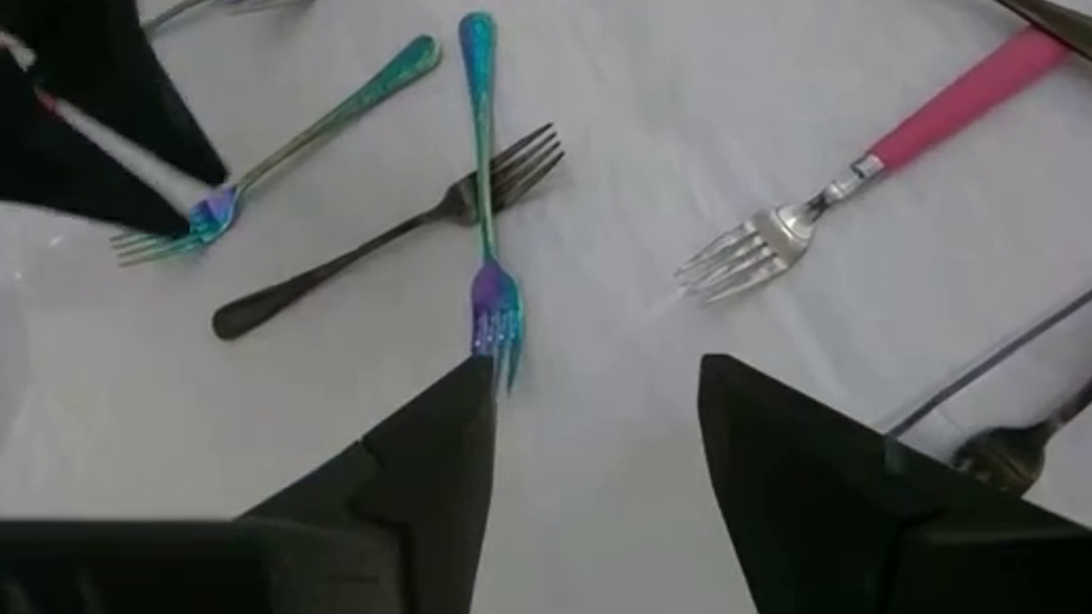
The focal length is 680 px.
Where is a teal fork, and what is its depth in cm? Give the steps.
Position in the image: (416, 66)
Opposite edges: (125, 265), (439, 58)
Apparent span = sqrt((439 - 125)^2 + (265 - 58)^2) = 376 px
Real span: about 21.7 cm
Distance from the camera = focal length * real span / apparent span = 680 * 21.7 / 376 = 39.2 cm
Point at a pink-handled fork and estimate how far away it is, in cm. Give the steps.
Position in the image: (759, 250)
Opposite edges: (693, 294), (1061, 44)
Apparent span = sqrt((1061 - 693)^2 + (294 - 44)^2) = 445 px
Real span: about 18.1 cm
Distance from the camera = focal length * real span / apparent span = 680 * 18.1 / 445 = 27.7 cm
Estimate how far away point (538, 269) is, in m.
0.324
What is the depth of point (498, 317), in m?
0.320
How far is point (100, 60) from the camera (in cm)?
22.3
